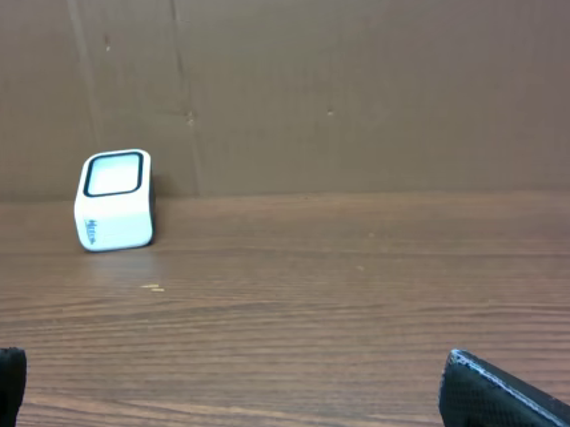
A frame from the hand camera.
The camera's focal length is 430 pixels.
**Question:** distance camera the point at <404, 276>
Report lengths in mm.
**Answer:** Approximately 449 mm.

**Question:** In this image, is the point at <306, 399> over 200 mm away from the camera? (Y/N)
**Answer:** Y

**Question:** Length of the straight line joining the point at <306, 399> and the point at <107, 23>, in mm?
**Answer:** ~524 mm

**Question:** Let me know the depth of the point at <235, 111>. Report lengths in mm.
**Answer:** Looks like 596 mm.

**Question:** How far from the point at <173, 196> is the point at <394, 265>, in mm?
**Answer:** Roughly 349 mm.

